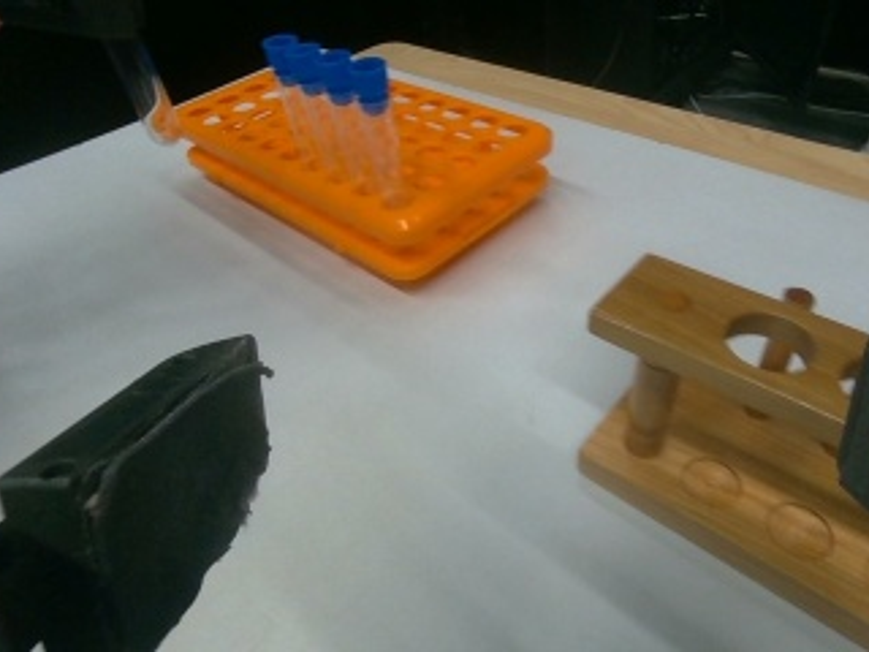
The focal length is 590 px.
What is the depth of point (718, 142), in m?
0.448
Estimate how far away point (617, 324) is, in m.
0.165
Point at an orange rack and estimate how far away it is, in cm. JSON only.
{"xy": [473, 150], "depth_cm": 33.0}
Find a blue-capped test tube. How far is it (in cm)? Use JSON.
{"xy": [378, 139], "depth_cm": 26.3}
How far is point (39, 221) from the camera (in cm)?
40.1
